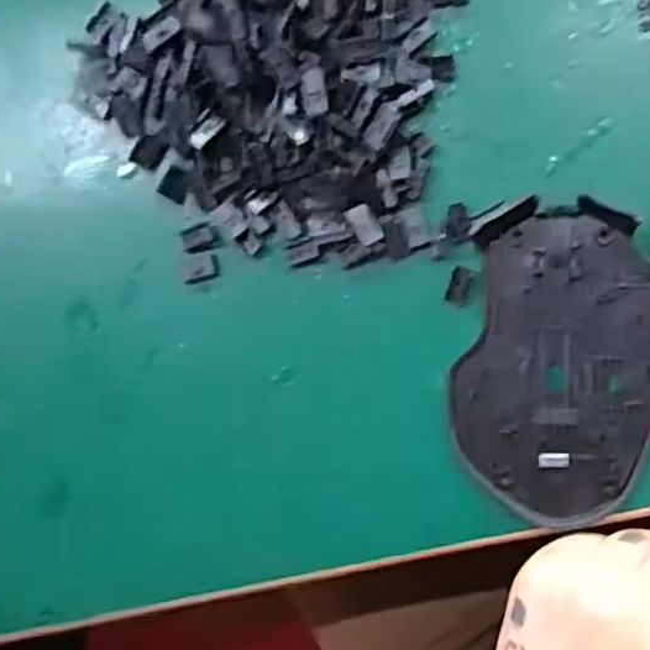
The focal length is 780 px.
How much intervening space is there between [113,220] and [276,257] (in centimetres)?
6.2

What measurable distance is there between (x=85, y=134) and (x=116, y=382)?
93 mm

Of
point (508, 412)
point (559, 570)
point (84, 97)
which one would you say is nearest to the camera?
point (559, 570)

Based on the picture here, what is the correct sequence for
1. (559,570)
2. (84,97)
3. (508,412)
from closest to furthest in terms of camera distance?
(559,570) → (508,412) → (84,97)

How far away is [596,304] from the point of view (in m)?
0.269

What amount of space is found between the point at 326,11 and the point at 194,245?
9.6 cm

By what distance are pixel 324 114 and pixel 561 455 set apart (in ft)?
0.482

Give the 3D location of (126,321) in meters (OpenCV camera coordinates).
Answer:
(-0.071, 0.000, 0.323)

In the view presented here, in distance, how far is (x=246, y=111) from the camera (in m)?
0.288

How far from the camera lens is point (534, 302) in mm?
273

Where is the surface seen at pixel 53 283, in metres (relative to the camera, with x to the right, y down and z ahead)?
(-0.099, -0.014, 0.332)

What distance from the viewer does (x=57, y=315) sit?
0.334m

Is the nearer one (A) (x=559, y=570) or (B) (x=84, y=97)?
(A) (x=559, y=570)

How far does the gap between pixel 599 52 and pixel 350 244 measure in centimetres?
11.2

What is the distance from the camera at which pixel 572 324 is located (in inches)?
10.68

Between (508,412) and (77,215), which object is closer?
(508,412)

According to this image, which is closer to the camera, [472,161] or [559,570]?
[559,570]

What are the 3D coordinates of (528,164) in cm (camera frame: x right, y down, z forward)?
(7.4, -5.7, 27.6)

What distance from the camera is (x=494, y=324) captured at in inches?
10.96

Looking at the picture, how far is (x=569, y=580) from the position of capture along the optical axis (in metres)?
0.246

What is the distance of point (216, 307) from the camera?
1.030 feet

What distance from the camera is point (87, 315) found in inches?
12.97

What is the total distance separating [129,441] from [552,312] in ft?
0.570
